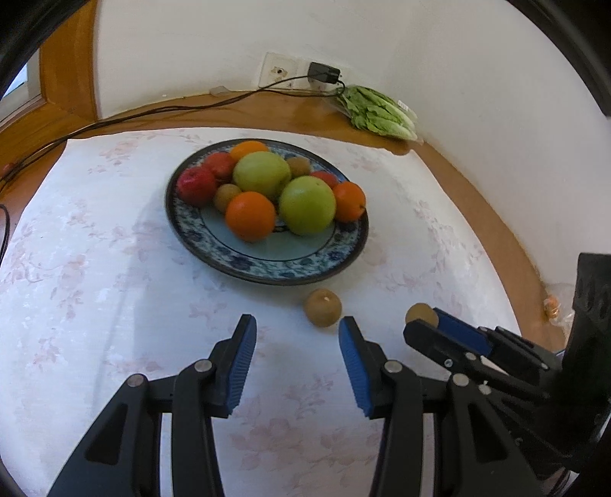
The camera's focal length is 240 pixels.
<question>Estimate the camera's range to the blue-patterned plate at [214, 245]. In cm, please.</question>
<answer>I'd estimate 15.9 cm.</answer>
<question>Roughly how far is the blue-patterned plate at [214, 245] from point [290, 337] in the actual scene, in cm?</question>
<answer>Looks like 8.2 cm.</answer>
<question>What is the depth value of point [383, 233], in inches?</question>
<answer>Maybe 9.0 in.</answer>
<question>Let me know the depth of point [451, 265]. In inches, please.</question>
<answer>Somewhere near 9.2 in.</answer>
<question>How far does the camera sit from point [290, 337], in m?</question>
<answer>Estimated at 0.147 m.</answer>
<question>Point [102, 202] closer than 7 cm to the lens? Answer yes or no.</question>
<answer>No</answer>
